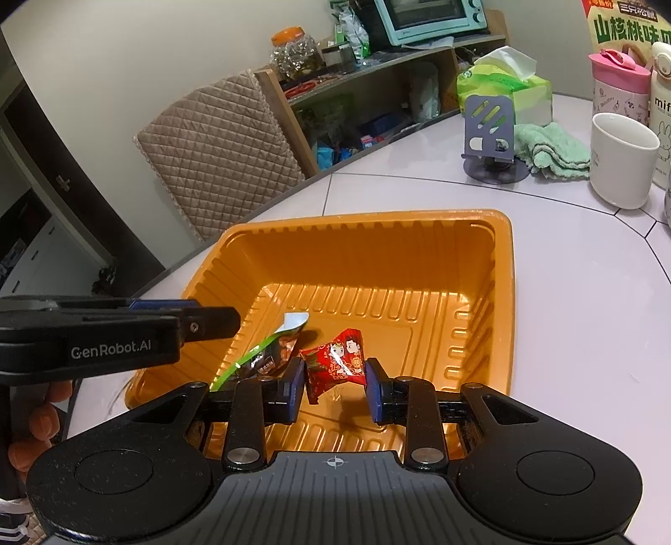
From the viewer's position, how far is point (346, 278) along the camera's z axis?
0.288 metres

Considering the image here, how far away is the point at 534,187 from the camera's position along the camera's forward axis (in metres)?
0.291

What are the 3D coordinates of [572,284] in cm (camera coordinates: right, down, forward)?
(19.9, -0.5, 20.9)

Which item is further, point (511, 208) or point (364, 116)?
point (364, 116)

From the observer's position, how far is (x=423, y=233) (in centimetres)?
22.5

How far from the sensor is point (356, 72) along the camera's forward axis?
28.66 inches

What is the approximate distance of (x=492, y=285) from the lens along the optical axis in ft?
0.562

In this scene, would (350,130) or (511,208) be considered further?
(350,130)

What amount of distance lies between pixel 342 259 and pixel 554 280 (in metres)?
0.189

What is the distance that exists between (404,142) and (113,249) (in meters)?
3.077

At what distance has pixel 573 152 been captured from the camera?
271mm

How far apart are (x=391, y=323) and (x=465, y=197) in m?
0.179

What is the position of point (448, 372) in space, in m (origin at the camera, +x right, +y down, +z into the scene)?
(0.080, 0.059, 0.208)

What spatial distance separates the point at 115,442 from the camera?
2.03 inches

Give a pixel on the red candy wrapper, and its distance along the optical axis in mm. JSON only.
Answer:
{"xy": [337, 360], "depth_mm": 139}

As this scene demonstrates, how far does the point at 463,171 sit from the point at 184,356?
377 millimetres

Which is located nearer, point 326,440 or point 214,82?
point 326,440

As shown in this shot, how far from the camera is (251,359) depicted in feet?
0.783
